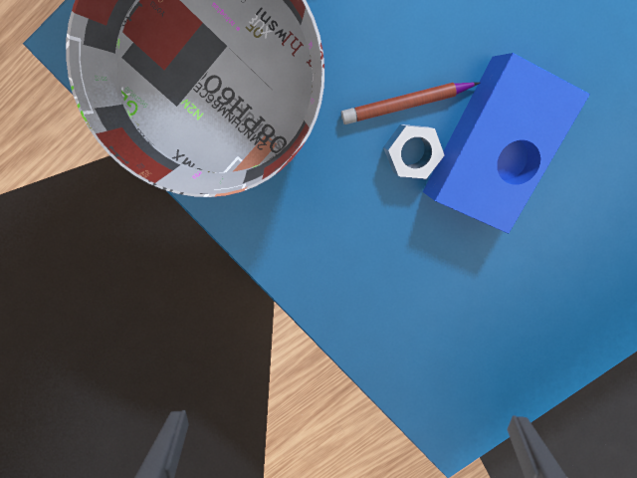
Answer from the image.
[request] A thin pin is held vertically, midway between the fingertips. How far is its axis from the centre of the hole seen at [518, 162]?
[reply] 6 inches
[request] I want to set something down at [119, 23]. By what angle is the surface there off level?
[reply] 86 deg
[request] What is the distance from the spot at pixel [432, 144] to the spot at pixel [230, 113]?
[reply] 6 inches
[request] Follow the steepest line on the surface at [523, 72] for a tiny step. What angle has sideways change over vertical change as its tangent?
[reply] 90 deg
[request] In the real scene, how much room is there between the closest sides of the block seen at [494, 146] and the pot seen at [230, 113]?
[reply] 4 inches
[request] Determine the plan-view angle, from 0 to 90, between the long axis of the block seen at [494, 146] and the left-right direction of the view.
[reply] 66 deg
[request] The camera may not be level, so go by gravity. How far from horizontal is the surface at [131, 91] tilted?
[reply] 0 deg
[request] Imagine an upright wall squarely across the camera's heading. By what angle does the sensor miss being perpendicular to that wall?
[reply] 18 deg
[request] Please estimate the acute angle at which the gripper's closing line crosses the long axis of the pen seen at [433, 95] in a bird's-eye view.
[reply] 15 deg
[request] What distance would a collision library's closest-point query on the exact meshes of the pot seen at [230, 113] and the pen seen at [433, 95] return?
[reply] 1 inch
